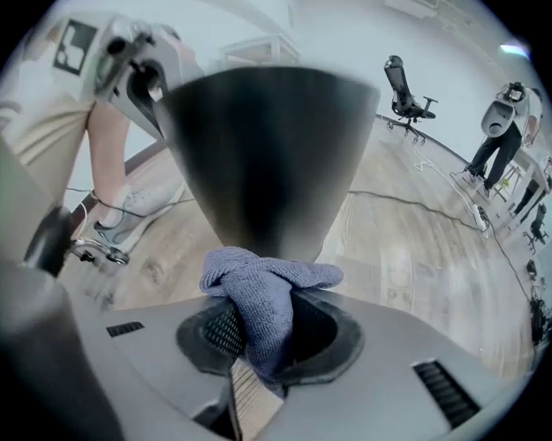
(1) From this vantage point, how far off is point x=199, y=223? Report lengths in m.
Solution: Its depth is about 0.321 meters.
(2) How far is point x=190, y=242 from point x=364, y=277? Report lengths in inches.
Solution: Best guess: 15.2 inches.
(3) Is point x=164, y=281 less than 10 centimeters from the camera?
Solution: No
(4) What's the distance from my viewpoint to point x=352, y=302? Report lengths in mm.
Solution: Approximately 66 millimeters.
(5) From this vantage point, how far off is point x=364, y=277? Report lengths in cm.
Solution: Estimated at 22.3 centimeters.
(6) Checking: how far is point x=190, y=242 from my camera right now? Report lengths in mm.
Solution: The camera is 284 millimeters from point x=190, y=242.
